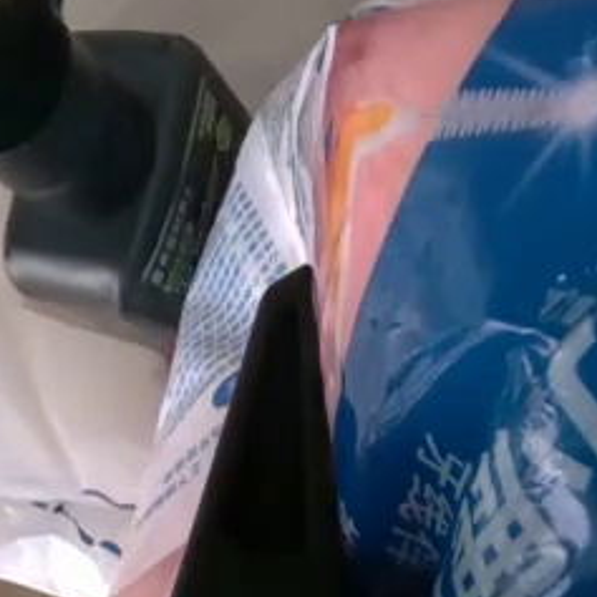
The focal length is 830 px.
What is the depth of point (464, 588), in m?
0.064
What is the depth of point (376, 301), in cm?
6.8
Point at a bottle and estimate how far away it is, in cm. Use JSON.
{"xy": [96, 117], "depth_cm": 15.2}
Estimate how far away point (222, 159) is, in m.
0.181
